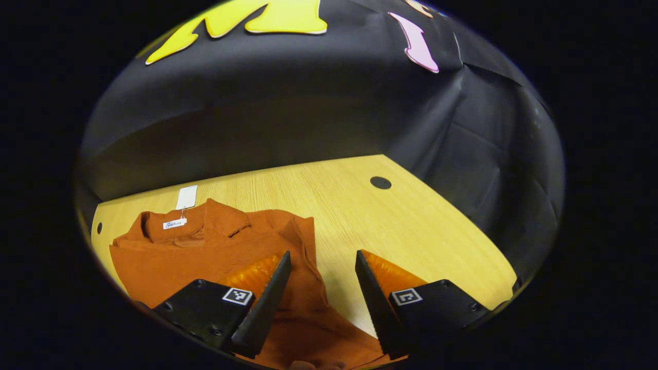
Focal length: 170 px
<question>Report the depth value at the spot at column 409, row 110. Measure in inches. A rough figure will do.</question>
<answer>14 inches.</answer>
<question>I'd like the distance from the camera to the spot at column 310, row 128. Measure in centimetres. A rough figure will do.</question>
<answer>31 centimetres.</answer>
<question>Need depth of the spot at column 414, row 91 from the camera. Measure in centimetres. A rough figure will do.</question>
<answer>32 centimetres.</answer>
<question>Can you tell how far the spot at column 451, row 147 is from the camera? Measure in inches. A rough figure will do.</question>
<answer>20 inches.</answer>
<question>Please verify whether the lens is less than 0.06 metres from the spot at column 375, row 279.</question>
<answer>No.</answer>
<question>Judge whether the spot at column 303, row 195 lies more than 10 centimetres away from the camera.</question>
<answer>Yes.</answer>
